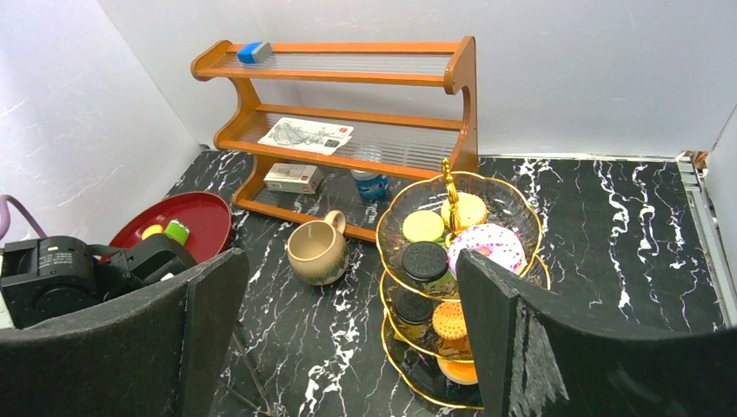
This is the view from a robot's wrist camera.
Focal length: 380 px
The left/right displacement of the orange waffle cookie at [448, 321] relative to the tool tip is 10.2 centimetres right.
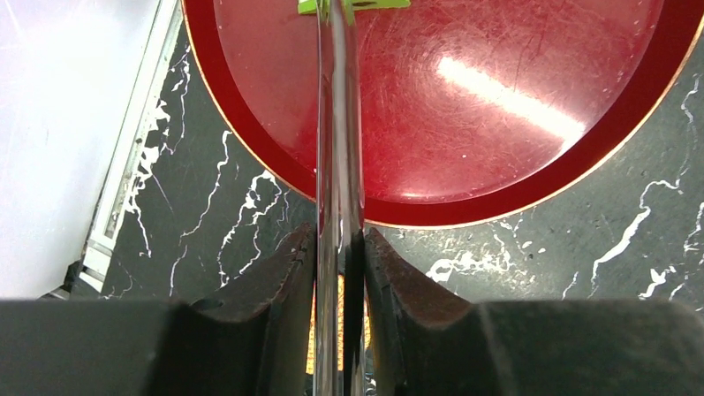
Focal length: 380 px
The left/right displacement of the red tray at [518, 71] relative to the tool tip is 11.4 centimetres right.
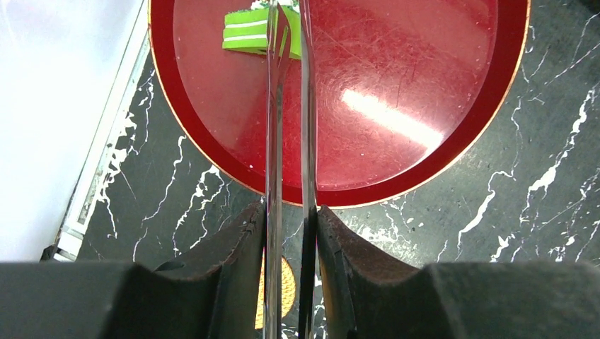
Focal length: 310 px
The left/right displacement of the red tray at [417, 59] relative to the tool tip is 10.9 centimetres right.
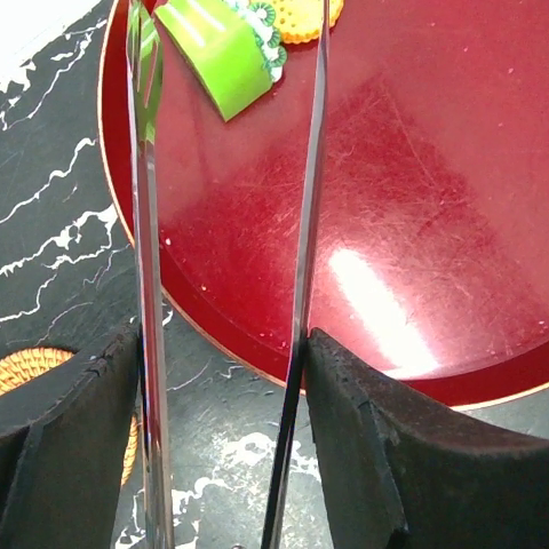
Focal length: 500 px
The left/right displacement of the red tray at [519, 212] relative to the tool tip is 15.0 centimetres right.
